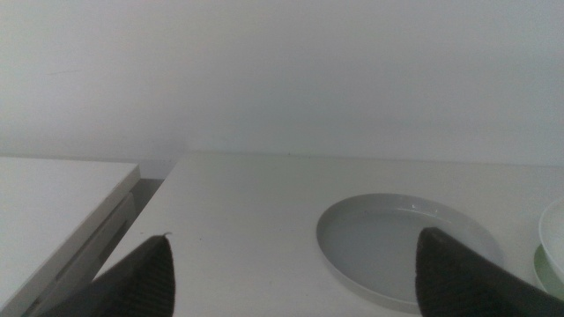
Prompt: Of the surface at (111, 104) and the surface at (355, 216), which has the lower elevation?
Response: surface at (355, 216)

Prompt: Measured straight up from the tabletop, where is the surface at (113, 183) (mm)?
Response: 0

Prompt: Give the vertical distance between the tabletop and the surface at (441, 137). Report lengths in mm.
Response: 42

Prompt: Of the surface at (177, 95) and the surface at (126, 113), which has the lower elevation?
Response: surface at (126, 113)

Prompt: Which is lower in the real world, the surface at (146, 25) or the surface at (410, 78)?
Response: surface at (410, 78)

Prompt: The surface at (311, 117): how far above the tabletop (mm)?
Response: 68

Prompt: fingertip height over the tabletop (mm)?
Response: 192

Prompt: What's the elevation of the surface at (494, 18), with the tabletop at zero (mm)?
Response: 220

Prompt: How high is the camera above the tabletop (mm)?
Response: 270

